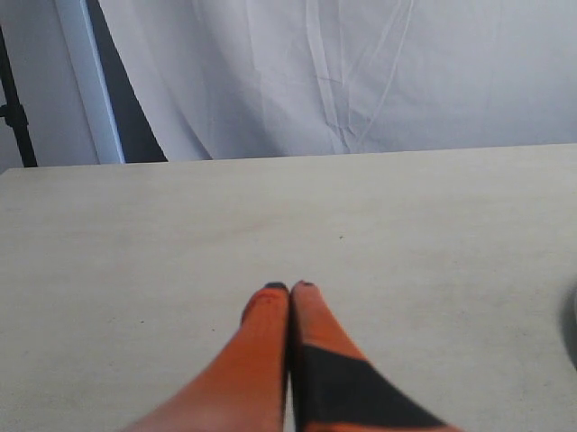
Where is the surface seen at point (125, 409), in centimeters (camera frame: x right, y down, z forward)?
(-11.3, 15.0, 31.4)

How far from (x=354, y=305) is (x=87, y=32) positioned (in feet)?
2.373

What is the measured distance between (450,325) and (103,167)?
550 millimetres

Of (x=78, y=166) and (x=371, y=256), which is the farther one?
(x=78, y=166)

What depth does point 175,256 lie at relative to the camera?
0.475 meters

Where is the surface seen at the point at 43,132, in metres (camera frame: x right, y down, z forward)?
(-0.486, -0.126, 0.897)

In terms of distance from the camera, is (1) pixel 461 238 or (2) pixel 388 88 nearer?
(1) pixel 461 238

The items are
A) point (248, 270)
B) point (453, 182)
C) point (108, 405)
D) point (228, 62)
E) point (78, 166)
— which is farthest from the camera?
point (228, 62)

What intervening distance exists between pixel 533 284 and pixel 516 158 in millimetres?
300

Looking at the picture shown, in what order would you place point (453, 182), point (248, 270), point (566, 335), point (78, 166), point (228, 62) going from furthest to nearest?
1. point (228, 62)
2. point (78, 166)
3. point (453, 182)
4. point (248, 270)
5. point (566, 335)

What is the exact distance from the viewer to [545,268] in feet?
1.416

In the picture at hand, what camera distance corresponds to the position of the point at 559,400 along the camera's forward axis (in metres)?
0.305

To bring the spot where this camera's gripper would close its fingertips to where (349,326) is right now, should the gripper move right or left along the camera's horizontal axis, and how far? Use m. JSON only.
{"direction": "right", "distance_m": 0.051}

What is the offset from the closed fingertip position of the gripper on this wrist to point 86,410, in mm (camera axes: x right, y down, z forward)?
(-143, 119, 195)

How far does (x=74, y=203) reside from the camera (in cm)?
59.2

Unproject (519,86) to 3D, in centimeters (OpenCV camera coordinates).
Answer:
(40.2, -18.9, 77.6)

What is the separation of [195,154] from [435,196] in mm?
463

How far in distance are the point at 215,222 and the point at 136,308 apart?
15.3 cm

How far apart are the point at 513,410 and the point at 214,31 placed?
66.9 cm

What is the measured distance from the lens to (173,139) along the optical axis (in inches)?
32.02

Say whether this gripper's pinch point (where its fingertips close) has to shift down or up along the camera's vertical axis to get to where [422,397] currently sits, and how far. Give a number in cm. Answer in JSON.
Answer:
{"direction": "down", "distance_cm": 10.9}

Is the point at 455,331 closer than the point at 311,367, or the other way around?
the point at 311,367

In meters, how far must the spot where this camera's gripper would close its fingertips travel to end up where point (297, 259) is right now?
0.342

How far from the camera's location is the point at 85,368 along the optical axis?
1.141 feet

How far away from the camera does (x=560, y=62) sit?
756mm

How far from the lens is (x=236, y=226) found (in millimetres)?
521

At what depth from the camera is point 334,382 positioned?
0.072 metres
